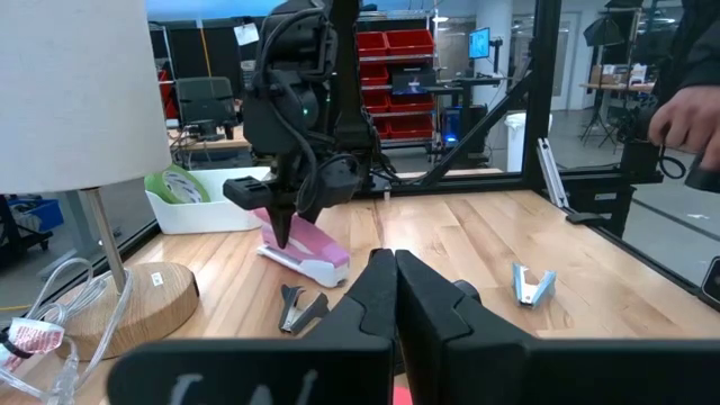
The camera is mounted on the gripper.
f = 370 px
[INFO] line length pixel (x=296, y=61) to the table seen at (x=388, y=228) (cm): 31.9
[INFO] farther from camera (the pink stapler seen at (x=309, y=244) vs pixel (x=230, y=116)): pixel (x=230, y=116)
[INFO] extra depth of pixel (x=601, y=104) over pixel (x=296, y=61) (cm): 457.0
